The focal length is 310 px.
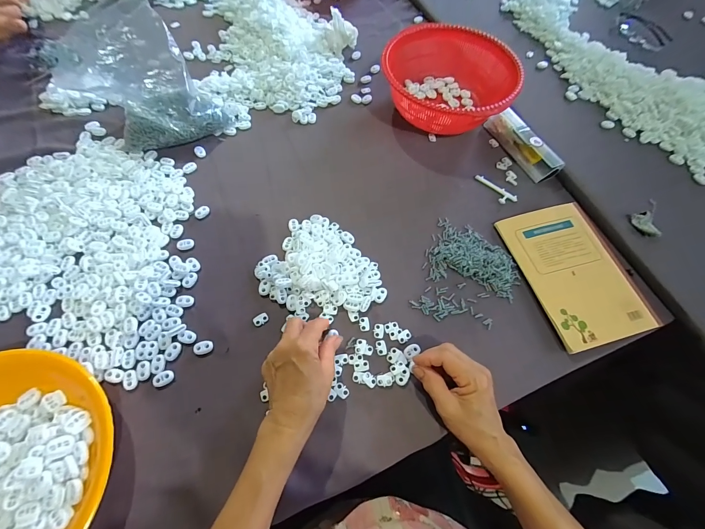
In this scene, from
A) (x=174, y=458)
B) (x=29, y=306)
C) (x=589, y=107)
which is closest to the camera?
(x=174, y=458)

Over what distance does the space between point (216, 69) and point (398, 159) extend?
42.8cm

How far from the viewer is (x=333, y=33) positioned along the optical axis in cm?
65.1

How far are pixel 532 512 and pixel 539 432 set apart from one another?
0.60 m

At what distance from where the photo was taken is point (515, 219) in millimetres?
484

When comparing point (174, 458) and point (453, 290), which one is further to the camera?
point (453, 290)

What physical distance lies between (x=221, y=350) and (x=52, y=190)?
370 mm

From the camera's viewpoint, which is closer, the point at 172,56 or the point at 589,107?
the point at 172,56

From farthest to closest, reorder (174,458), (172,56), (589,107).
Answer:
(589,107) > (172,56) > (174,458)

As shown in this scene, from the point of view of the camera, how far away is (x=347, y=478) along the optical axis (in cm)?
34.3

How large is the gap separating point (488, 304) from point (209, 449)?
1.265 ft

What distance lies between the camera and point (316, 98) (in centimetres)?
60.8

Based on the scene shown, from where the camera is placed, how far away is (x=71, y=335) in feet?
1.28

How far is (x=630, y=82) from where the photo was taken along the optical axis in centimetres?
61.3

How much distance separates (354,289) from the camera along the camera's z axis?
426mm

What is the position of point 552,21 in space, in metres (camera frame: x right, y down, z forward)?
(0.467, -0.568, 0.736)

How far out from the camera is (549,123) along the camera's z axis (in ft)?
2.14

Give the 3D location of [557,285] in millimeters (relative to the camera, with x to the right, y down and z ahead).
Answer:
(286, 29, 440)

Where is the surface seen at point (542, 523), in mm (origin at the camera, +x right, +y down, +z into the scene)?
(179, 243, 295)

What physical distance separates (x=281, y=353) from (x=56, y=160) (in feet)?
1.69

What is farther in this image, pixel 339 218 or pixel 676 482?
pixel 676 482

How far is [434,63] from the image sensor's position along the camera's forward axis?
24.97 inches

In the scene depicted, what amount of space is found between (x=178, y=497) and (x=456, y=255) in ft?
1.44
